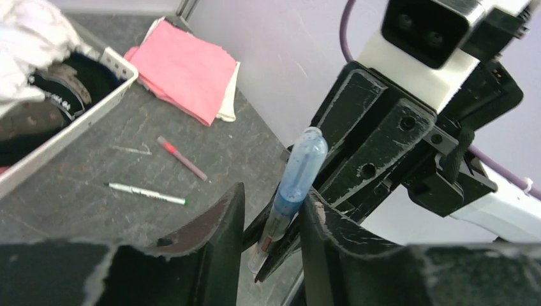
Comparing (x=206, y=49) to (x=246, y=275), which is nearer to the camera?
(x=246, y=275)

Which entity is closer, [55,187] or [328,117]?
[328,117]

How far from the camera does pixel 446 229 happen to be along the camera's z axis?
694 millimetres

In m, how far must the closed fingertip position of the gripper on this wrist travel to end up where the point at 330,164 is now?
0.04

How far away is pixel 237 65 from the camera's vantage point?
0.74 metres

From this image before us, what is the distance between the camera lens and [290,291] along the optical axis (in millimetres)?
541

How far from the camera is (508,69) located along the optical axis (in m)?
0.52

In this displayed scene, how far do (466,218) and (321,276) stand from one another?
0.27m

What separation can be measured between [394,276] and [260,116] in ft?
2.53

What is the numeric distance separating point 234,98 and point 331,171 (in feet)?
2.02

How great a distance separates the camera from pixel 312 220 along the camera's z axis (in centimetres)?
9.8

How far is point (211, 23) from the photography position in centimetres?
78.4

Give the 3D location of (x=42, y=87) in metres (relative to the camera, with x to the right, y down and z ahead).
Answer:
(-0.306, -0.087, 0.359)

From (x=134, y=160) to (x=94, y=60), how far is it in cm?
17.3

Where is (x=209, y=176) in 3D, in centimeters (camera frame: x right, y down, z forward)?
(-13.2, 4.5, 55.8)

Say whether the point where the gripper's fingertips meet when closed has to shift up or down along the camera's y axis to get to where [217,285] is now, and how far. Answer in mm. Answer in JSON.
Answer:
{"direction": "down", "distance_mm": 19}

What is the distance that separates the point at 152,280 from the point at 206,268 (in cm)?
2.3

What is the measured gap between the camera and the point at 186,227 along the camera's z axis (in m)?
0.09

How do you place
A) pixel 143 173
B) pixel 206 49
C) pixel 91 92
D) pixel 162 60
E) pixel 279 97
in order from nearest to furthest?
pixel 91 92 → pixel 143 173 → pixel 162 60 → pixel 206 49 → pixel 279 97

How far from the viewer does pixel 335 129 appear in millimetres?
159

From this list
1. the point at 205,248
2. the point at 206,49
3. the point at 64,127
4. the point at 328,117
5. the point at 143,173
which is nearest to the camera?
the point at 205,248

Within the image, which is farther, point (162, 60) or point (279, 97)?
point (279, 97)

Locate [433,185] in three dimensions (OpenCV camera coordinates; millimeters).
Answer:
(134, 27, 232)

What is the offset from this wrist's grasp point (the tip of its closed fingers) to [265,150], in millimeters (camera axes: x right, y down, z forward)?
(-23, -28, 562)

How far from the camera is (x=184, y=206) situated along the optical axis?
1.606 ft

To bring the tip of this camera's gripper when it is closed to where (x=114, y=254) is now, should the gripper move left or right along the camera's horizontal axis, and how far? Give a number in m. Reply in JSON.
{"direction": "left", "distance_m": 0.019}

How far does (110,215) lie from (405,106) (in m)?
0.42
